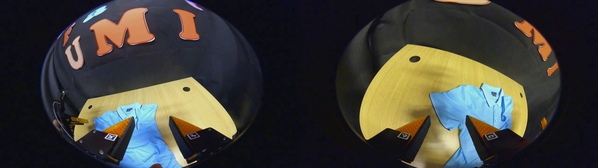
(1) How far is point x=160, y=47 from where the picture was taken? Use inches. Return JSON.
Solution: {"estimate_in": 15}
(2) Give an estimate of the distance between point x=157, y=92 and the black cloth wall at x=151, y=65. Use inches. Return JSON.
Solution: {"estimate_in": 9}
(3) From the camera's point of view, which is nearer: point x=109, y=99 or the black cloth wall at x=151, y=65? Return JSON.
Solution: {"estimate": "black cloth wall at x=151, y=65"}
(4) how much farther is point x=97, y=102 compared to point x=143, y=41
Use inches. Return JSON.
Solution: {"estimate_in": 8}
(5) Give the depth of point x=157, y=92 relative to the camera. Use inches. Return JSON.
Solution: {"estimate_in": 21}
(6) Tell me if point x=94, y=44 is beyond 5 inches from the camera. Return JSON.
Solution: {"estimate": true}
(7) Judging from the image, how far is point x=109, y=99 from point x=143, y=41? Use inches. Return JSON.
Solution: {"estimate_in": 22}
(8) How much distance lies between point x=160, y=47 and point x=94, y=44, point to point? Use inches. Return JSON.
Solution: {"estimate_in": 16}
